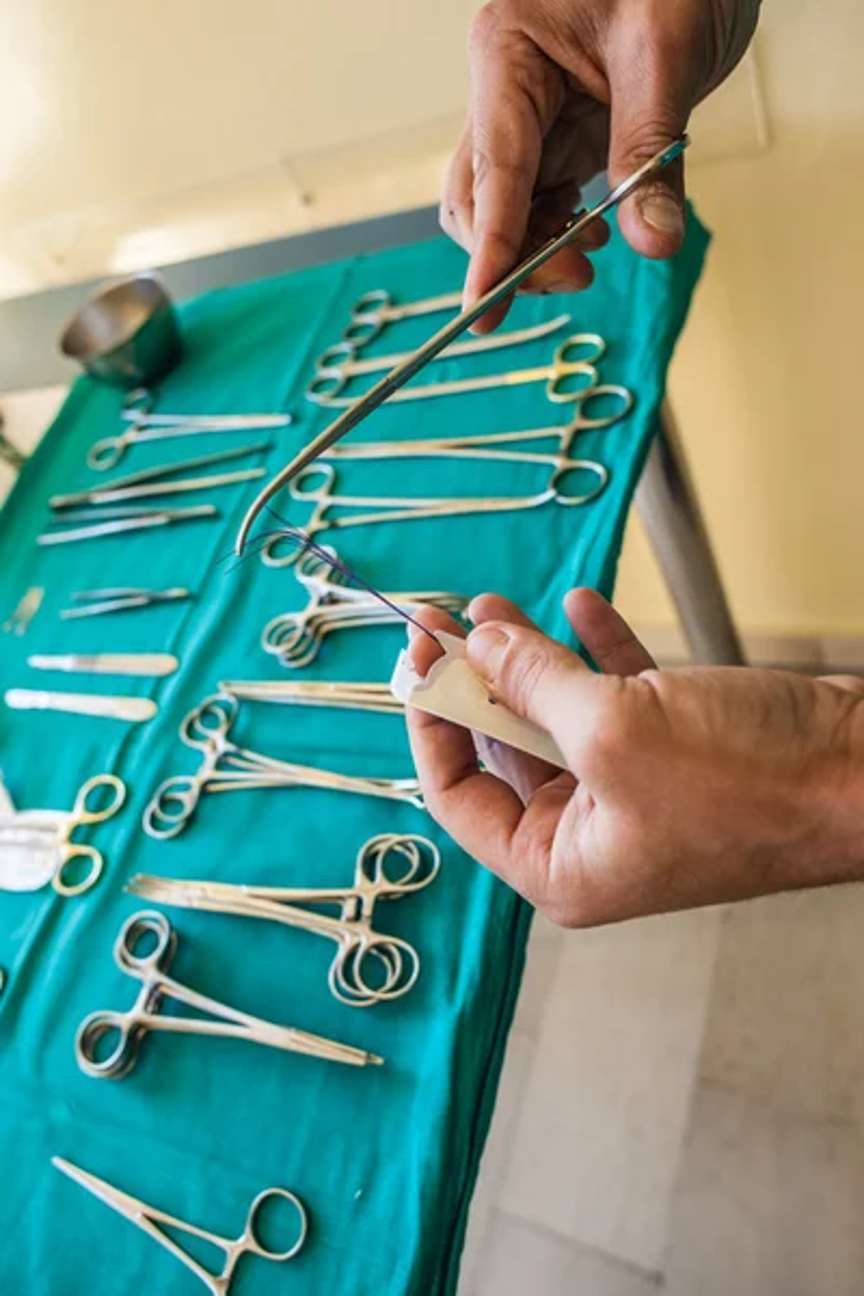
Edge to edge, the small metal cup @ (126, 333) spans 7.8 centimeters.
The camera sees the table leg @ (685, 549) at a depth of 87.5 centimeters.
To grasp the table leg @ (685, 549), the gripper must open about 3.6 centimeters.
